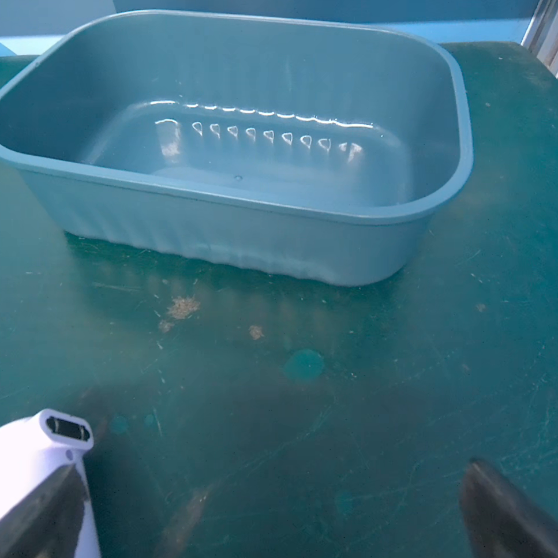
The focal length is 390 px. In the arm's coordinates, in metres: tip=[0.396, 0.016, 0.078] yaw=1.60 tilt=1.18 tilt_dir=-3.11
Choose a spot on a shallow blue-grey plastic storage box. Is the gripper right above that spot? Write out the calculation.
Shallow blue-grey plastic storage box: at (261, 143)
Spot straight below the gripper: (272, 551)
Offset right in the image ≈ -0.004 m
Offset up in the image ≈ 0.241 m
Image right, in the arm's axes = (cos(yaw), sin(yaw)) = (cos(1.60), sin(1.60)) = (-0.029, 1.000)
Image up, in the arm's axes = (-sin(yaw), cos(yaw)) = (-1.000, -0.029)
Move = offset right · image right + offset up · image up = -0.004 · (-0.029, 1.000) + 0.241 · (-1.000, -0.029) = (-0.241, -0.011) m
Goal = tip + move = (0.396, 0.016) + (-0.241, -0.011) = (0.155, 0.005) m
Length of the move = √((-0.241)² + (-0.011)²) = 0.241 m
Lined up (within 0.02 m)? 0.241 ≥ 0.02, so no
